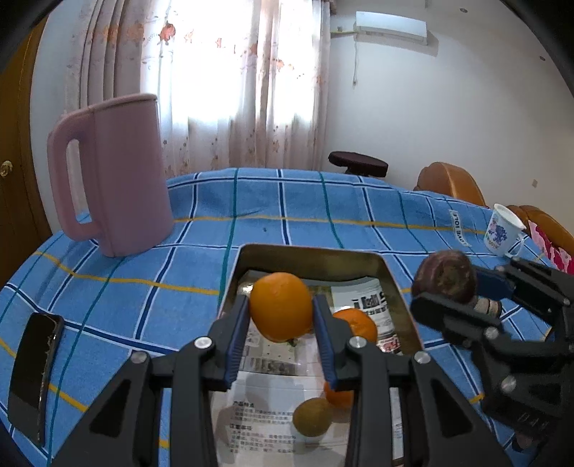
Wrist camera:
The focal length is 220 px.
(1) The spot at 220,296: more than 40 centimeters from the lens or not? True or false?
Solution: False.
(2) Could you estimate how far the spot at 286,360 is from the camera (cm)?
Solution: 15.9
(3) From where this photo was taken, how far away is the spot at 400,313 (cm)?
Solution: 16.6
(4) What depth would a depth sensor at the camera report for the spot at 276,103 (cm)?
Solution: 138.1
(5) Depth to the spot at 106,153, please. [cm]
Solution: 18.1
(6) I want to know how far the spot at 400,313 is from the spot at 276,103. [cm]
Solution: 164.9
